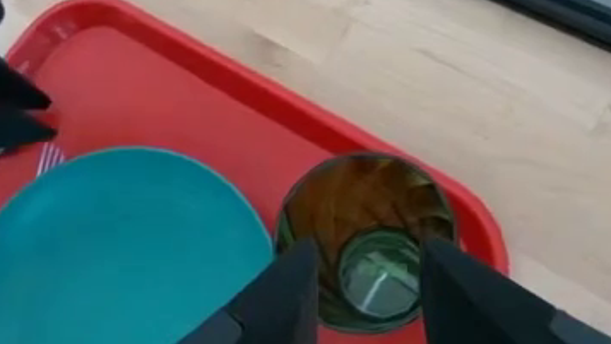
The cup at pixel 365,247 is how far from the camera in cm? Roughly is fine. 36 centimeters
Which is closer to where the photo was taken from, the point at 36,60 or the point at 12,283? The point at 12,283
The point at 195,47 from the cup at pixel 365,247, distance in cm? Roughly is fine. 21 centimeters
